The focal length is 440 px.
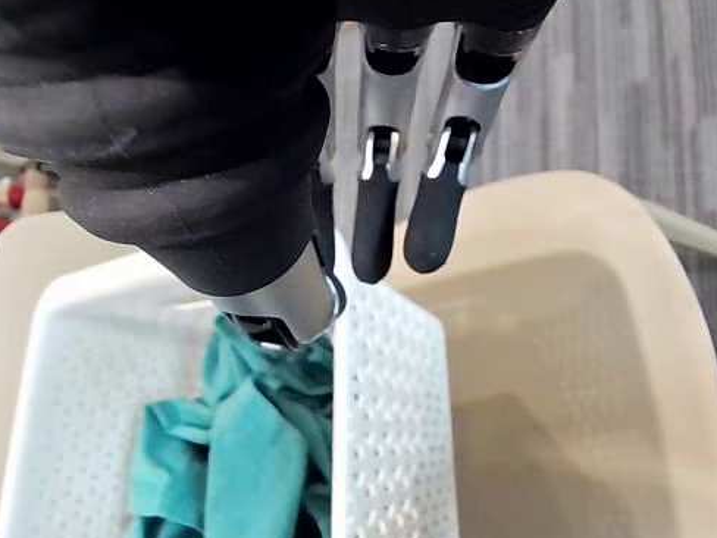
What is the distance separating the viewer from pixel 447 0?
0.077 m

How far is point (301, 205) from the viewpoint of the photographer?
70 mm

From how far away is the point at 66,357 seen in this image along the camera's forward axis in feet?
0.888

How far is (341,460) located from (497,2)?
5.80 inches

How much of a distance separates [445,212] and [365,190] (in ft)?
0.085

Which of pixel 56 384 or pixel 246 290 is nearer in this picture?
pixel 246 290

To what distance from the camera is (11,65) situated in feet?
0.136

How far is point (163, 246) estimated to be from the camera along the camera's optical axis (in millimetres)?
60

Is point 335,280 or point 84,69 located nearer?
point 84,69

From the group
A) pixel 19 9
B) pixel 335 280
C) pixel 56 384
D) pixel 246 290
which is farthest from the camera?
pixel 56 384

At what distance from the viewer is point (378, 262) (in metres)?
0.143

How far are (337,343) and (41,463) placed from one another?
0.723 ft

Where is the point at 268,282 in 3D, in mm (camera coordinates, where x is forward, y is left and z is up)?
(76, 15, -2)

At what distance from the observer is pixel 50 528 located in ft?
0.834

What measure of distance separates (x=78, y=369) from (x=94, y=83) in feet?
0.945

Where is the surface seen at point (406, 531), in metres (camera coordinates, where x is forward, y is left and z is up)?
(0.186, -0.020, -0.107)

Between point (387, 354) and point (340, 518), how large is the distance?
0.210 feet

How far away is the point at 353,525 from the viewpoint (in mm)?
169

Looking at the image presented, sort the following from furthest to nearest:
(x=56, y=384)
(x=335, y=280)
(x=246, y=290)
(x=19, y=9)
(x=56, y=384) → (x=335, y=280) → (x=246, y=290) → (x=19, y=9)

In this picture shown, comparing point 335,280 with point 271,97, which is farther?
point 335,280

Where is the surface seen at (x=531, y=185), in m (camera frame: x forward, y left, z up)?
(0.292, -0.111, 0.054)

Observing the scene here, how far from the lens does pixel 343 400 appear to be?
166mm
